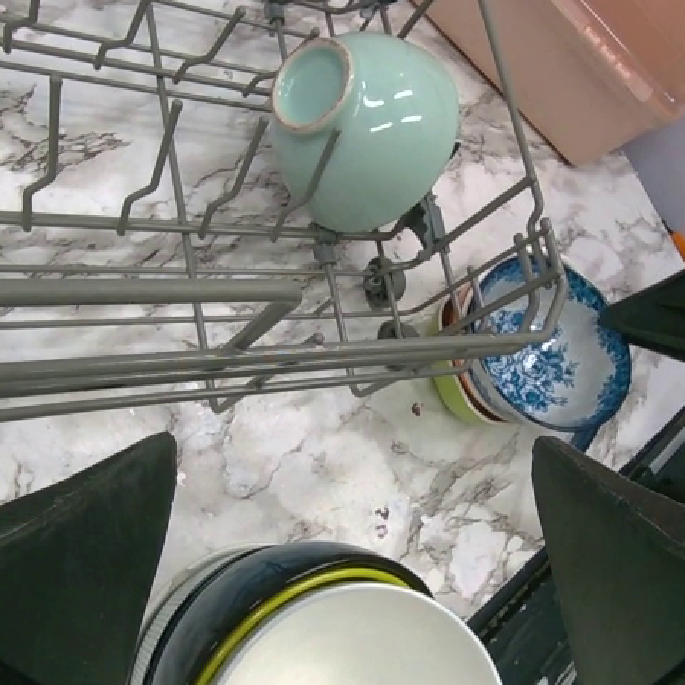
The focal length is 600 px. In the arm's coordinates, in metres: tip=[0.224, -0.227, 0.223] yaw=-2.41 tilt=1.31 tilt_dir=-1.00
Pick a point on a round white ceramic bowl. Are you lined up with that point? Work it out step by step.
Round white ceramic bowl: at (360, 656)
Where the gripper would land, going straight down: (163, 538)
Error right in the picture ≈ 0.047 m
Error up in the picture ≈ -0.052 m
Picture right, in the arm's axes = (cos(yaw), sin(yaw)) = (cos(-2.41), sin(-2.41)) = (-0.744, -0.668)
Picture up, in the arm's axes = (-sin(yaw), cos(yaw)) = (0.668, -0.744)
Move = error right · picture right + error up · picture up = 0.047 · (-0.744, -0.668) + (-0.052) · (0.668, -0.744) = (-0.070, 0.007) m
Goal = tip + move = (0.224, -0.227) + (-0.070, 0.007) = (0.154, -0.220) m
Distance to move = √((-0.070)² + 0.007²) = 0.070 m
Lined up (within 0.02 m)? 0.070 ≥ 0.02, so no
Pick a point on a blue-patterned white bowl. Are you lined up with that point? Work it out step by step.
Blue-patterned white bowl: at (566, 382)
Where the gripper would land, going straight down: (163, 538)
Error right in the picture ≈ 0.219 m
Error up in the picture ≈ 0.103 m
Picture right, in the arm's axes = (cos(yaw), sin(yaw)) = (cos(-2.41), sin(-2.41)) = (-0.744, -0.668)
Picture up, in the arm's axes = (-sin(yaw), cos(yaw)) = (0.668, -0.744)
Move = error right · picture right + error up · picture up = 0.219 · (-0.744, -0.668) + 0.103 · (0.668, -0.744) = (-0.094, -0.223) m
Goal = tip + move = (0.224, -0.227) + (-0.094, -0.223) = (0.130, -0.450) m
Distance to move = √((-0.094)² + (-0.223)²) = 0.242 m
Lined up (within 0.02 m)? 0.242 ≥ 0.02, so no
